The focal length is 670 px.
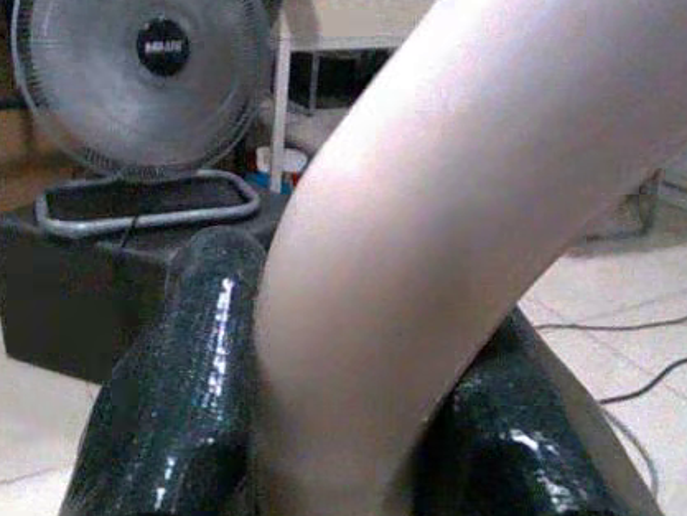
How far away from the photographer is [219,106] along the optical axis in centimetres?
108.1

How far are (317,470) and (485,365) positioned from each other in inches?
0.77

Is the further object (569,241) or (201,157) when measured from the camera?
(201,157)

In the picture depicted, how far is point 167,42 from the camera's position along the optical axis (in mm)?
985

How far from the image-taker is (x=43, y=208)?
1055mm

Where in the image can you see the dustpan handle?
[485,154]

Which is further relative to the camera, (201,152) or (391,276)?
(201,152)

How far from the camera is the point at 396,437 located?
0.066 meters

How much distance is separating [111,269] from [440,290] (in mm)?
1033

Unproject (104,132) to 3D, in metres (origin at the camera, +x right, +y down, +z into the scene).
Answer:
(-0.371, -0.195, 0.997)

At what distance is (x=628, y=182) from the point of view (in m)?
0.068

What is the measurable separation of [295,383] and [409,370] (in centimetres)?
1.1

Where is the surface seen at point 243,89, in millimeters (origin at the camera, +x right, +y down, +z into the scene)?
(-169, -284, 1100)

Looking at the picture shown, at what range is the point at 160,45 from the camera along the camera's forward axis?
0.981 m

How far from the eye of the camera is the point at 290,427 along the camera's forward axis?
0.218ft

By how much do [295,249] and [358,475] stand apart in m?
0.024

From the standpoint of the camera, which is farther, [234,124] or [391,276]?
[234,124]

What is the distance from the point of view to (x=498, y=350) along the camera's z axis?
0.068 metres
